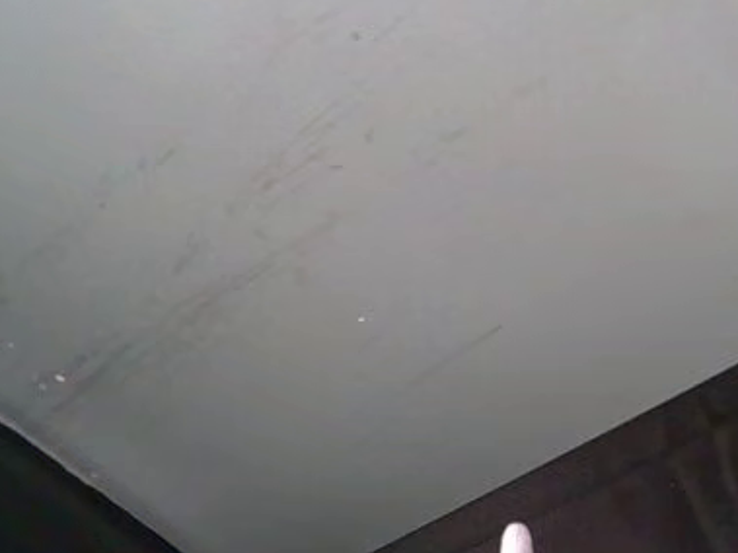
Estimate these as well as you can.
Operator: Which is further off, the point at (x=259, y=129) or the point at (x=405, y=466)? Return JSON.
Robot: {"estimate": "point at (x=405, y=466)"}
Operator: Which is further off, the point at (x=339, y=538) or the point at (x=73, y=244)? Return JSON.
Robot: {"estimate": "point at (x=339, y=538)"}
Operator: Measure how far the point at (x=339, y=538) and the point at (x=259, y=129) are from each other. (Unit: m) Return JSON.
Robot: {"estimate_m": 0.522}
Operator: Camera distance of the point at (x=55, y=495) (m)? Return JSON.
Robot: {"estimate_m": 0.912}
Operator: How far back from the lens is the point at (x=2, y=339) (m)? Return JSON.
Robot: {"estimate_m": 0.882}
